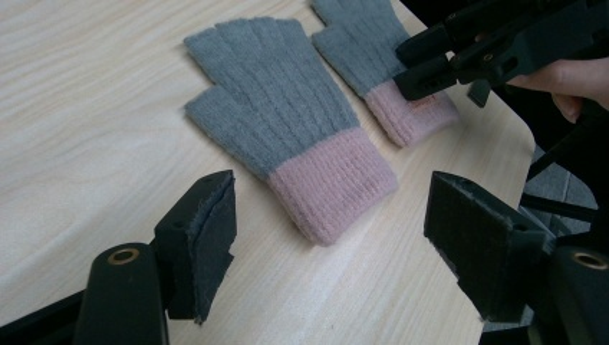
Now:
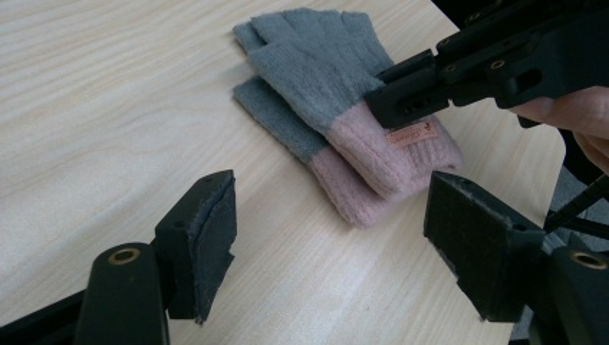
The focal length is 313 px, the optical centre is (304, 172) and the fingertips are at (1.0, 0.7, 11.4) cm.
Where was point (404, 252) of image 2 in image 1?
[369, 265]
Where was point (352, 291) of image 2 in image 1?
[316, 310]
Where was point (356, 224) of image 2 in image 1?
[317, 242]
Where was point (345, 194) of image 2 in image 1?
[304, 212]
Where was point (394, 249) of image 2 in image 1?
[359, 263]
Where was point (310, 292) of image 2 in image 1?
[271, 315]
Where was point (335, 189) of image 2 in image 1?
[293, 206]
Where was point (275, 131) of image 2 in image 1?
[230, 148]
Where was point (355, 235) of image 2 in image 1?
[317, 252]
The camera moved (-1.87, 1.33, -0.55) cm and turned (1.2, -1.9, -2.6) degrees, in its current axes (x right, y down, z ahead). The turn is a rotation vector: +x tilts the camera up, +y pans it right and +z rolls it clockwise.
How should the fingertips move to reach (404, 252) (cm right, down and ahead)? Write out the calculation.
In image 1: (369, 265)
Lens distortion: small
With the camera's turn undone = (369, 265) rotated by (-1.2, 1.9, 2.6) degrees = (376, 276)
Shift in x = 376 - 404 = -28 px
Pixels from centre = 376 - 304 = 72 px
Depth = (focal length * move right - pixels from centre * move ahead) / shift = (313 * (-1.87) - 72 * (-0.55)) / (-28) = (-585.31 - (-39.6)) / (-28) = -545.71 / (-28) = 19.5 cm
Right of the camera = (x - centre x) * depth / focal length = (404 - 304) * 19.5 / 313 = 6.2 cm
Down from the camera = (y - centre y) * depth / focal length = (252 - 172) * 19.5 / 313 = 5.0 cm
From the fingertips = (right, down, depth) - fingertips = (6.2, 5.0, 19.5) - (1.0, 0.7, 11.4) = (5.2, 4.3, 8.1) cm
Would the fingertips close on that exact spot? no
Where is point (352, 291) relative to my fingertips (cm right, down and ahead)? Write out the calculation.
In image 1: (316, 310)
Lens distortion: small
With the camera's turn undone = (316, 310) rotated by (-1.2, 1.9, 2.6) degrees = (320, 319)
Shift in x = 320 - 352 = -32 px
Pixels from centre = 320 - 304 = 16 px
Depth = (focal length * move right - pixels from centre * move ahead) / shift = (313 * (-1.87) - 16 * (-0.55)) / (-32) = (-585.31 - (-8.8)) / (-32) = -576.51 / (-32) = 18.0 cm
Right of the camera = (x - centre x) * depth / focal length = (352 - 304) * 18.0 / 313 = 2.8 cm
Down from the camera = (y - centre y) * depth / focal length = (291 - 172) * 18.0 / 313 = 6.8 cm
From the fingertips = (right, down, depth) - fingertips = (2.8, 6.8, 18.0) - (1.0, 0.7, 11.4) = (1.8, 6.1, 6.6) cm
Would the fingertips close on that exact spot? no
